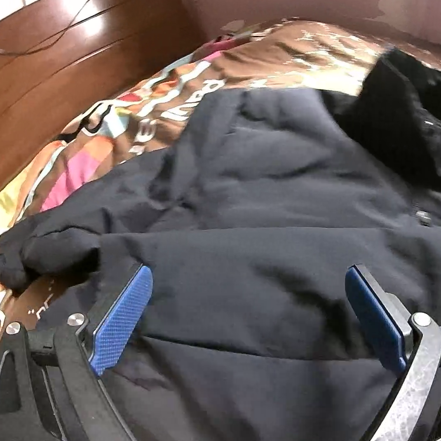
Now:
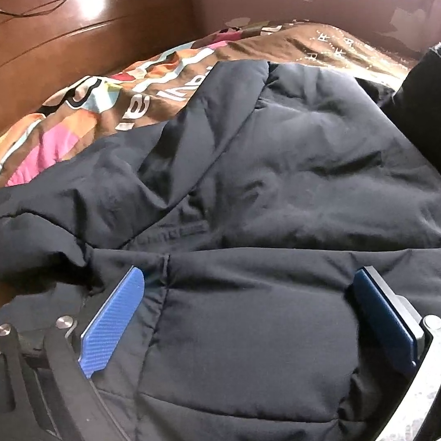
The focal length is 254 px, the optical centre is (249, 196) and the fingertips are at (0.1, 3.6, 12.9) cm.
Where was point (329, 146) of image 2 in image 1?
[281, 159]
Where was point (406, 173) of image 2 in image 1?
[347, 172]
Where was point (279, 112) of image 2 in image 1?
[246, 135]
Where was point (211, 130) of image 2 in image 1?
[195, 154]
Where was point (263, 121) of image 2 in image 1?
[233, 143]
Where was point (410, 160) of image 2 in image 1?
[353, 161]
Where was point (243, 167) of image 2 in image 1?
[219, 180]
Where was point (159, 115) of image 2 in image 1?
[164, 138]
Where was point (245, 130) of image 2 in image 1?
[219, 151]
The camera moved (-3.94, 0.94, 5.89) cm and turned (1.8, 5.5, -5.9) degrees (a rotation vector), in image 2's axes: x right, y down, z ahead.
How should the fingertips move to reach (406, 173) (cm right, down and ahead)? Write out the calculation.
Same point in image 1: (347, 172)
Lens distortion: too large to triangulate
Depth by eye: about 14.1 cm
Right of the camera: about 10.2 cm
Down from the camera: about -1.5 cm
Offset = (right, down, depth) - fingertips = (10.2, -1.5, 14.1) - (0.1, 3.6, 12.9) = (10.1, -5.1, 1.2) cm
Between the fingers? no
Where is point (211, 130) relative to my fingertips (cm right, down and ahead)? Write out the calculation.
Same point in image 1: (195, 154)
Lens distortion: small
Without the rotation = (195, 154) rotated by (-1.8, -5.5, 5.9) degrees = (174, 155)
Shift in x = 174 - 211 = -37 px
Pixels from centre = 174 - 249 = -75 px
Depth = (focal length * move right - pixels from centre * move ahead) / shift = (254 * (-3.94) - (-75) * 5.89) / (-37) = (-1000.76 - (-441.75)) / (-37) = -559.01 / (-37) = 15.1 cm
Right of the camera: about -2.3 cm
Down from the camera: about -4.1 cm
Offset = (right, down, depth) - fingertips = (-2.3, -4.1, 15.1) - (0.1, 3.6, 12.9) = (-2.4, -7.7, 2.2) cm
Between the fingers? no
